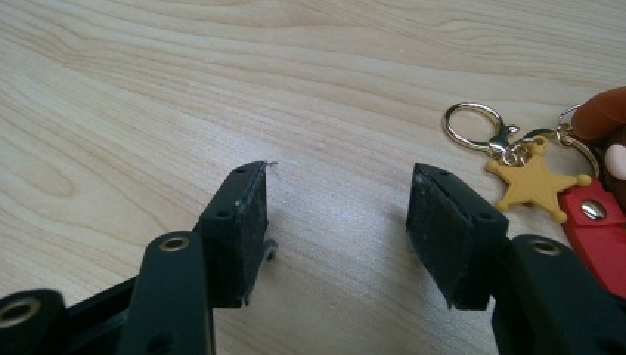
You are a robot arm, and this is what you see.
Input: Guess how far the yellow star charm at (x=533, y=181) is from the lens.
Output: The yellow star charm at (x=533, y=181) sits about 112 millimetres away.
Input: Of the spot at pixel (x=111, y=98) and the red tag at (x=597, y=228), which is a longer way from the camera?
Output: The spot at pixel (x=111, y=98) is the farther one.
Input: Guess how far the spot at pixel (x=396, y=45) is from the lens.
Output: It's roughly 154 millimetres from the lens.
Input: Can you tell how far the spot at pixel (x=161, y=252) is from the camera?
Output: Roughly 62 millimetres.
